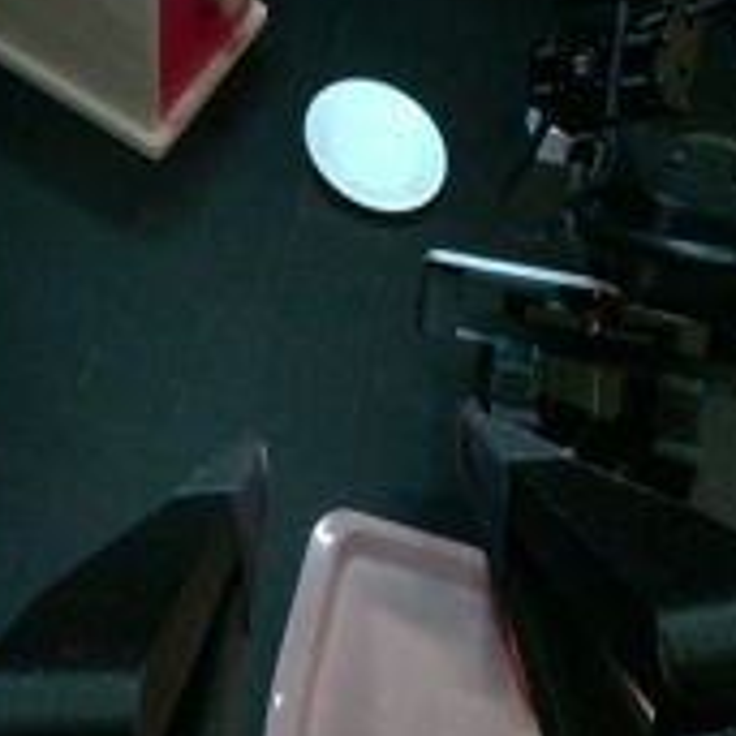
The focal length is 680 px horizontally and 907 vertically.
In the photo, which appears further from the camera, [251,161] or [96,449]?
[251,161]

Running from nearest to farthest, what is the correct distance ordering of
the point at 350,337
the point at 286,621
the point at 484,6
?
the point at 286,621 < the point at 350,337 < the point at 484,6

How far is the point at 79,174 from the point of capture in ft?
1.333

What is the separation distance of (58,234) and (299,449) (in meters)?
0.171

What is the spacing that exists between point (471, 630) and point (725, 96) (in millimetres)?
476

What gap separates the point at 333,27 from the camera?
521 millimetres

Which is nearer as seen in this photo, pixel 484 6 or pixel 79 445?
pixel 79 445

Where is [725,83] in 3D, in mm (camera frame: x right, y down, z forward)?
(326, -195, 613)

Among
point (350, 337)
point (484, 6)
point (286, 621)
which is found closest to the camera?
point (286, 621)

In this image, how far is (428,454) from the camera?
0.376 metres

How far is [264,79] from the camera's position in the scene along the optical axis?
1.568 ft

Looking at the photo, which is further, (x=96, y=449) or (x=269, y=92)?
(x=269, y=92)

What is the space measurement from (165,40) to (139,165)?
0.061 metres

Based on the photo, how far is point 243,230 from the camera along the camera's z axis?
0.415m

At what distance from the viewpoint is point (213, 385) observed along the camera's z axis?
364 millimetres

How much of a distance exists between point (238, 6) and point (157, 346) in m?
0.193

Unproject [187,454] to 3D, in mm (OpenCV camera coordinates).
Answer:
(-93, 33, 344)

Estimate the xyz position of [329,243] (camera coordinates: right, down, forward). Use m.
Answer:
(-0.025, -0.059, 0.425)

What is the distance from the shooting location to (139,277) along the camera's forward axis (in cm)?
38.4

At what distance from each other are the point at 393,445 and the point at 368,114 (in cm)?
20.0

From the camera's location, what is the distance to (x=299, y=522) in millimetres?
342

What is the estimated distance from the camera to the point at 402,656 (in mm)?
319
